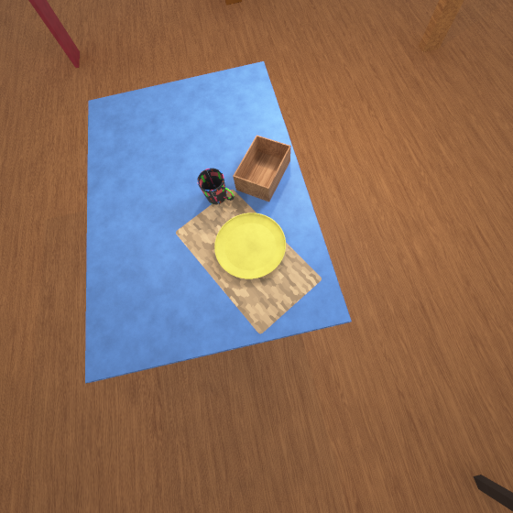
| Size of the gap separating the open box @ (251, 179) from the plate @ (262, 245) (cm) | 6.7 cm |
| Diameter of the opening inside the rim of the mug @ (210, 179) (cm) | 8.9 cm |
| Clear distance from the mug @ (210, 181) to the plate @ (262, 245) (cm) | 6.0 cm |
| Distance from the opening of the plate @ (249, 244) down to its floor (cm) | 1.4 cm |
